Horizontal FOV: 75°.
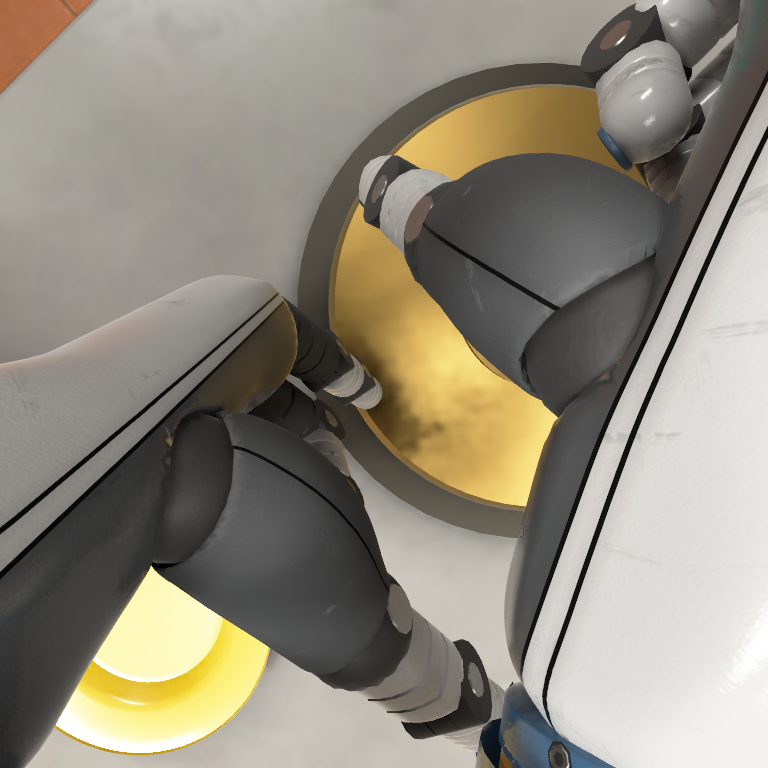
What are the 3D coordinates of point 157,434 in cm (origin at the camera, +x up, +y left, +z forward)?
(-0.9, 4.2, 9.2)

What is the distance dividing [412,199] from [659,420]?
0.337 feet

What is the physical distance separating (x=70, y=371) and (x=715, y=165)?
101mm

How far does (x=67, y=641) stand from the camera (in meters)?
0.074

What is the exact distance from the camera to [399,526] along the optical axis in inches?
13.67

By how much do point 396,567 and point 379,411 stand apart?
0.120m

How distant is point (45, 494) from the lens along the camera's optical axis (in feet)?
0.240

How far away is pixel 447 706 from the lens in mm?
145

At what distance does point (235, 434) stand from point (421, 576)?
28.0cm

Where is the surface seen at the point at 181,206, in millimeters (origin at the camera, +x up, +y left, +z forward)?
(123, 140, 345)

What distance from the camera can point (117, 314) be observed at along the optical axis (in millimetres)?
351

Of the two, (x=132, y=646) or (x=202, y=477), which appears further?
(x=132, y=646)

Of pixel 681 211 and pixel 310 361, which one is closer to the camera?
pixel 681 211

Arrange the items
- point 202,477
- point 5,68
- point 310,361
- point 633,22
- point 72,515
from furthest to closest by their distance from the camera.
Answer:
point 5,68, point 310,361, point 633,22, point 202,477, point 72,515

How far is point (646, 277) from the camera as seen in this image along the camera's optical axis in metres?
0.067

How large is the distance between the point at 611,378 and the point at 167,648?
14.93 inches

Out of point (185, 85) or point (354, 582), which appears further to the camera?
point (185, 85)

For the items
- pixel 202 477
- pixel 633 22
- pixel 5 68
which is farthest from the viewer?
pixel 5 68

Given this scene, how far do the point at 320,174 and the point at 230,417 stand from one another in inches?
10.82

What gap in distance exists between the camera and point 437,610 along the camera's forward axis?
0.349 metres

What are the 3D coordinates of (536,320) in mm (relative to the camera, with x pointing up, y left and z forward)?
(9, -22, 73)

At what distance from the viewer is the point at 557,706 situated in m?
0.066

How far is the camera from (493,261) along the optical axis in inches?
3.09
